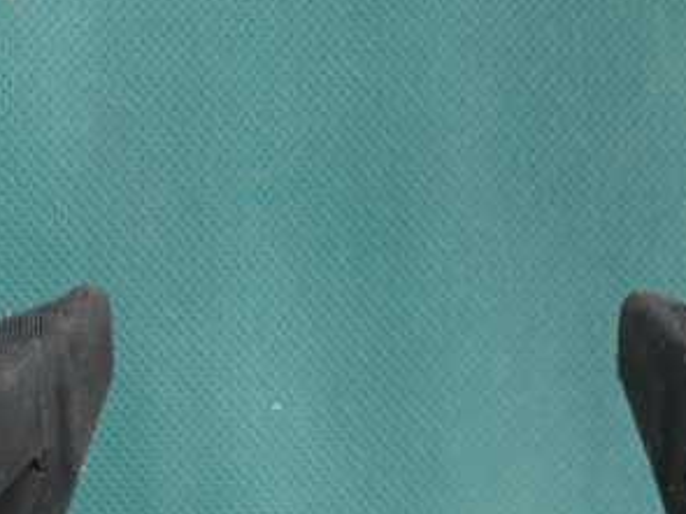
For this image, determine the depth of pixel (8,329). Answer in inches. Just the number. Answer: 5.7
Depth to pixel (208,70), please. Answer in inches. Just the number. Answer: 8.9
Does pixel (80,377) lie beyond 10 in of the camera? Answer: No
